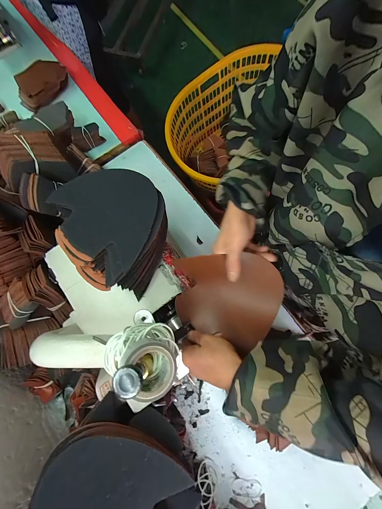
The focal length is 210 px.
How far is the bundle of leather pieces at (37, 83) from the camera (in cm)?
64.3
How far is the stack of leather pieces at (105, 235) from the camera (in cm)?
40.5
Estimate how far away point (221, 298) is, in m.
0.354
